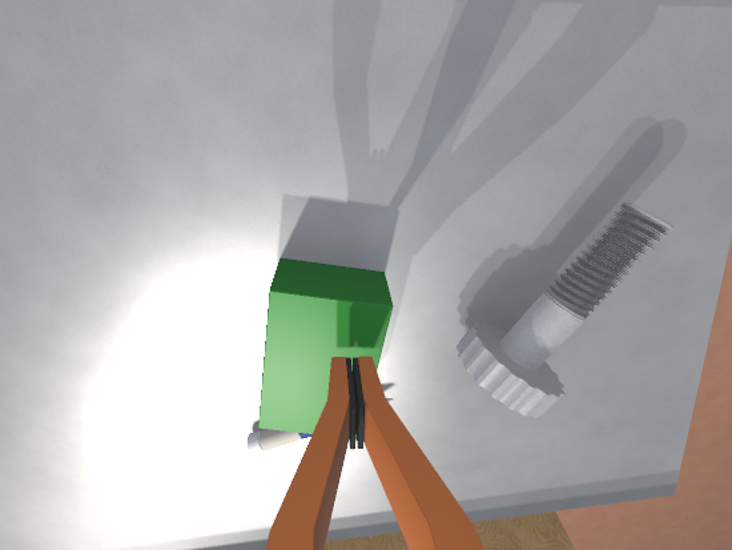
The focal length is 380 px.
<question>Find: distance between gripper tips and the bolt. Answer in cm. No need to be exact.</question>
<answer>9</answer>
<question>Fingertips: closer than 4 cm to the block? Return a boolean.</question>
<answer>True</answer>
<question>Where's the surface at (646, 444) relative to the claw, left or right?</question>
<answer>right</answer>
